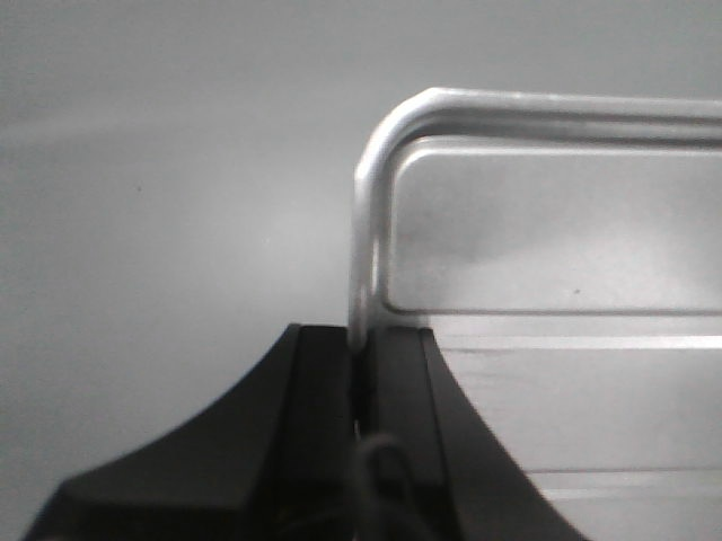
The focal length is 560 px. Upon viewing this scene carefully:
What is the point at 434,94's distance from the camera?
11.7cm

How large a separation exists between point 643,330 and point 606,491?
49 mm

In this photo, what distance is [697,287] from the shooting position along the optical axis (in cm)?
14.1

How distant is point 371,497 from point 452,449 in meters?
0.01

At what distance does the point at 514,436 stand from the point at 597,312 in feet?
0.13

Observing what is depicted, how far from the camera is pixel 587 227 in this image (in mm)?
134

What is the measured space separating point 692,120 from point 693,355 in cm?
6.3

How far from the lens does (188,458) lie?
6.7cm

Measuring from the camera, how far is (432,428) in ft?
0.26

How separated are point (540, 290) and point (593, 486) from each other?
0.206 ft

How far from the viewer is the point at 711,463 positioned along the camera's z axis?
0.16m

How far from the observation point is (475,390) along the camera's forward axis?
14.5 cm

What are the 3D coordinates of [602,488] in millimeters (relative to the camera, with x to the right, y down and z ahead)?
(71, 68, 157)

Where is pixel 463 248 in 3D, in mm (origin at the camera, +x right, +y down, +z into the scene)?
(27, 1, 131)

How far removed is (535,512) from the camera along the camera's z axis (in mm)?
62

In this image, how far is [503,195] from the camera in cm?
12.9

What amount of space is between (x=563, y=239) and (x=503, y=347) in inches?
1.23

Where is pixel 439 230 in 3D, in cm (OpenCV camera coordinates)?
(2.1, -0.3, 12.9)
